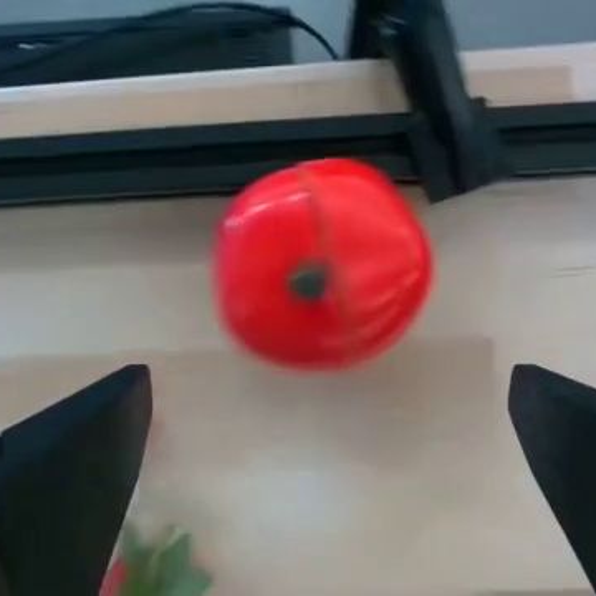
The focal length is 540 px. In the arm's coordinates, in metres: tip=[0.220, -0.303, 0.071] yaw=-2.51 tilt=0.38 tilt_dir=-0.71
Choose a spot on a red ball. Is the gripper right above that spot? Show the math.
Red ball: pixel (322, 262)
Spot straight below the gripper: (348, 370)
Gap right in the image ≈ -0.006 m
Gap up in the image ≈ 0.027 m
Image right, in the arm's axes = (cos(yaw), sin(yaw)) = (cos(-2.51), sin(-2.51)) = (-0.807, -0.590)
Image up, in the arm's axes = (-sin(yaw), cos(yaw)) = (0.590, -0.807)
Move = gap right * image right + gap up * image up = -0.006 * (-0.807, -0.590) + 0.027 * (0.590, -0.807) = (0.021, -0.018) m
New position = tip + move = (0.220, -0.303) + (0.021, -0.018) = (0.241, -0.321) m
Length of the move = sqrt(0.021^2 + (-0.018)^2) = 0.028 m
Lined up (within 0.02 m)? 0.028 >= 0.02, so no
